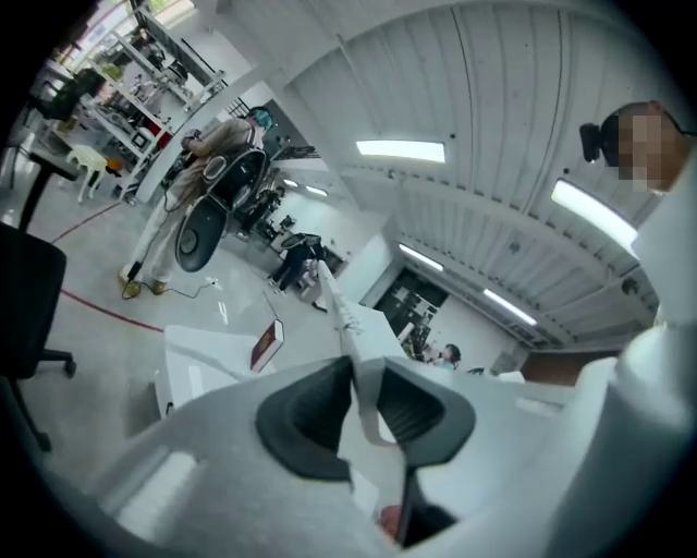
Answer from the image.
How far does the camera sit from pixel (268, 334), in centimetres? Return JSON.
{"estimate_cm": 71.2}
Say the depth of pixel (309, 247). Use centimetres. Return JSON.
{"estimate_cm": 265.7}
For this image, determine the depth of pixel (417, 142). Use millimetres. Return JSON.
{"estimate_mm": 1284}
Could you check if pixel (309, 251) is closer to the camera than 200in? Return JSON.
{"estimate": true}
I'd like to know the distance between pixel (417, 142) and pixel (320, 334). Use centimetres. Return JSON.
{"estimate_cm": 285.9}
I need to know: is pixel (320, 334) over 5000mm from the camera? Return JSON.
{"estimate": false}
